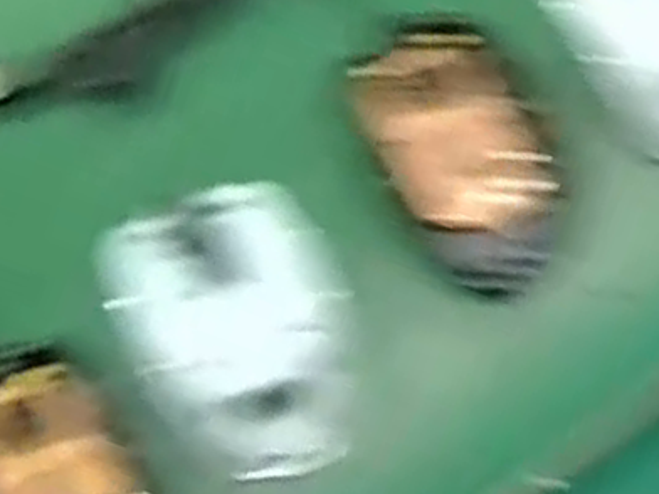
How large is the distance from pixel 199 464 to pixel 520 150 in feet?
0.510

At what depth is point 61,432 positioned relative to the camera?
41.8 cm

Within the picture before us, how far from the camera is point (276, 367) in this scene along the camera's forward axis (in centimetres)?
41.5

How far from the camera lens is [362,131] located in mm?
466

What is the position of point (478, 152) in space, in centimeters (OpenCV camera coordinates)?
(5.2, -3.3, 45.0)

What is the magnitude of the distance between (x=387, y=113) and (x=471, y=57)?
37mm

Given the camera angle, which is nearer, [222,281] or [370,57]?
[222,281]

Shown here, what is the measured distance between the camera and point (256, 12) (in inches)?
18.26

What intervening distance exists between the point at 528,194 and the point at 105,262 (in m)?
0.148

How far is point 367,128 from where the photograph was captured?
0.466 metres

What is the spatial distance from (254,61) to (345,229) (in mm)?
68

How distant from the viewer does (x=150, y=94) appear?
469 mm

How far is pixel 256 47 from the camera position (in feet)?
1.523

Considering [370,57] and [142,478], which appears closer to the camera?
[142,478]

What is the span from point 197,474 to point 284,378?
0.138ft

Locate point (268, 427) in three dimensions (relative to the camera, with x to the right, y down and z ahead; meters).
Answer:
(-0.020, 0.059, 0.418)

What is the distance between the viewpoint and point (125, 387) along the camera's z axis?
1.379 ft

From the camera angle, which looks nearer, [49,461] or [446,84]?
[49,461]

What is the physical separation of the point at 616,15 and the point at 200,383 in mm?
199

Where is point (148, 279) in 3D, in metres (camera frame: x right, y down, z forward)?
(-0.060, 0.011, 0.432)

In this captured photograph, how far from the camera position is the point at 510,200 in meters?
0.452
